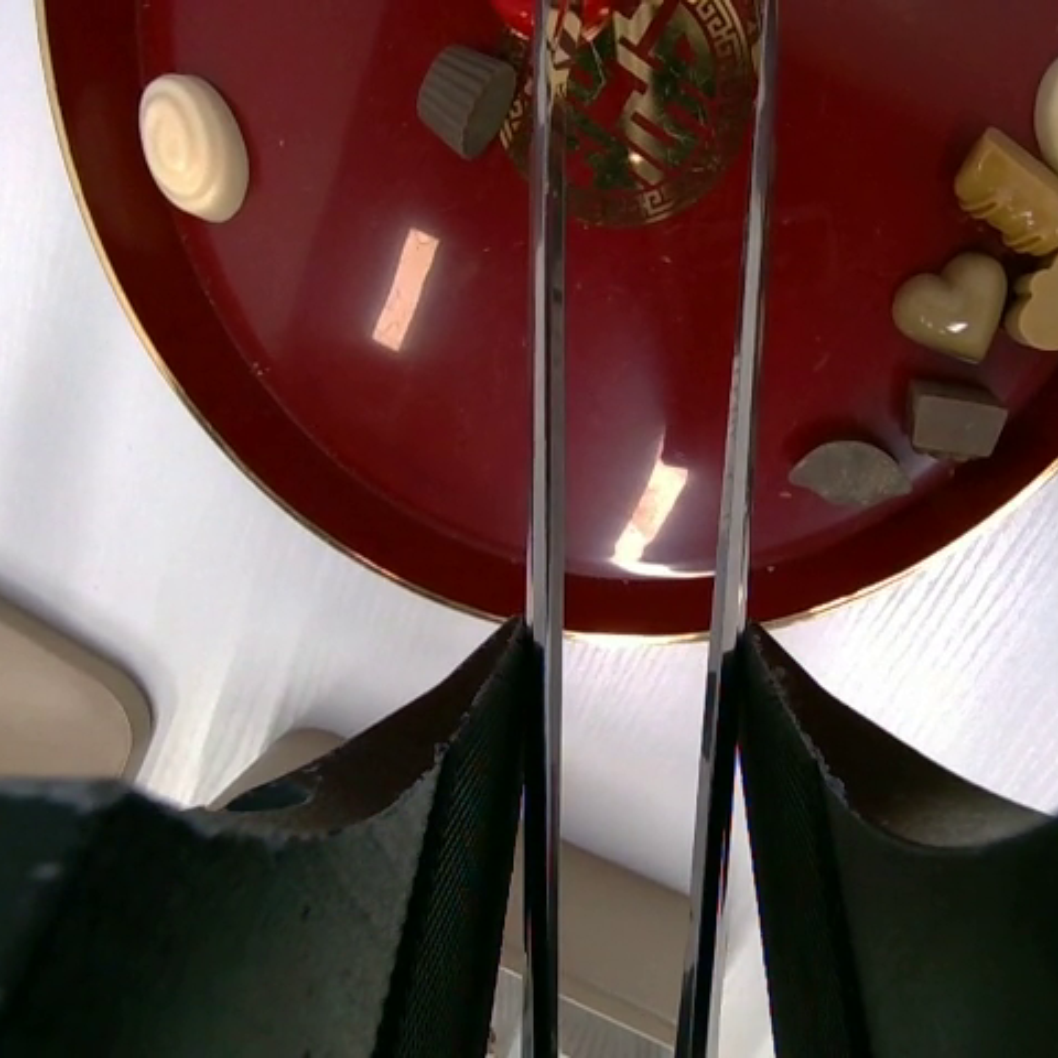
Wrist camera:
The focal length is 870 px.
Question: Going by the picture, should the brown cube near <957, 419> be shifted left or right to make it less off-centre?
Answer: Left.

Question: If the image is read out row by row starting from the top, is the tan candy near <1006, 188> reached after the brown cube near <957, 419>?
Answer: No.

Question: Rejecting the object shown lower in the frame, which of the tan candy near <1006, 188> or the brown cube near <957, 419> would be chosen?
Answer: The tan candy.

